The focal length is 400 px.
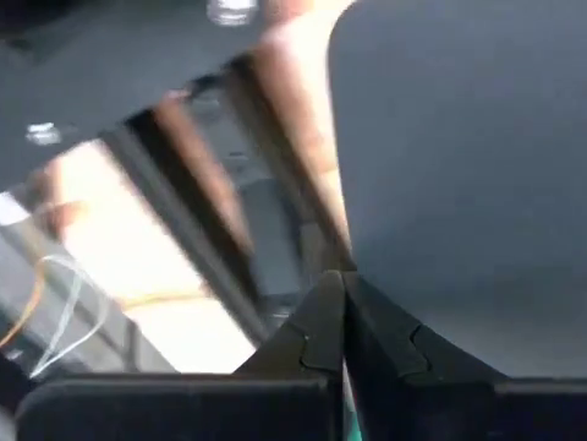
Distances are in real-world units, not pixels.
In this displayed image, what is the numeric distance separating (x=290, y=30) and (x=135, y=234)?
145 mm

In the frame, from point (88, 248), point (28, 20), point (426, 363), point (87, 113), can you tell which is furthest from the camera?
point (88, 248)

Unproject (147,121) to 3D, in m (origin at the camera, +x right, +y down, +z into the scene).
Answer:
(-0.058, -0.039, 0.159)

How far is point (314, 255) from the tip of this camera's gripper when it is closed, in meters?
0.041

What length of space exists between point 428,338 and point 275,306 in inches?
3.80

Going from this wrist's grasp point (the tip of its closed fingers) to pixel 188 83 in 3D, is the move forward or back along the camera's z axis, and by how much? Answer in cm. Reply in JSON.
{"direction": "forward", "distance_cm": 1.9}

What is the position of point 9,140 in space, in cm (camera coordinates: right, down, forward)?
(-12.6, -3.5, 17.6)

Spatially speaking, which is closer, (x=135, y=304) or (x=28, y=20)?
(x=28, y=20)

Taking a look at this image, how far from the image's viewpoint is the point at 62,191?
221 mm

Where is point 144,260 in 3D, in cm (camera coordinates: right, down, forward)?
(-8.7, 2.3, 23.3)

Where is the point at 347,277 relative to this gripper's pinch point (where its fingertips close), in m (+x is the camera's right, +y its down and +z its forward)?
(0.001, -0.006, -0.012)

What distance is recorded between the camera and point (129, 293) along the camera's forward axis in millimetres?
263

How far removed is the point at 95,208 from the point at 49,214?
0.044 metres

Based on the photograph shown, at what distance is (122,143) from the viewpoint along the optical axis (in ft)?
0.526

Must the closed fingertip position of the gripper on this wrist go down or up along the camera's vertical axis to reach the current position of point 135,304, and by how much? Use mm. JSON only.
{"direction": "down", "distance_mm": 37}

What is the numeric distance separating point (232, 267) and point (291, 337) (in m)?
0.111

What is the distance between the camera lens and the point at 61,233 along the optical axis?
0.247 m

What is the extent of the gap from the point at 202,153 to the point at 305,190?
0.048m

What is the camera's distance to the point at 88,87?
0.144m

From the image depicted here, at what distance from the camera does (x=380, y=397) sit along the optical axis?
0.066 m

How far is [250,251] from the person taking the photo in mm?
152

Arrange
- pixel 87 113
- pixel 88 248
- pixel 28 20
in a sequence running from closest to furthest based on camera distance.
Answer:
pixel 28 20 → pixel 87 113 → pixel 88 248

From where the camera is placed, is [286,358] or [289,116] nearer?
[286,358]

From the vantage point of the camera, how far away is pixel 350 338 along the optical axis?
0.086 metres

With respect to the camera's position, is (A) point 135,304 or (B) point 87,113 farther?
(A) point 135,304

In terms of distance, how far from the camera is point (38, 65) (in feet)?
0.477
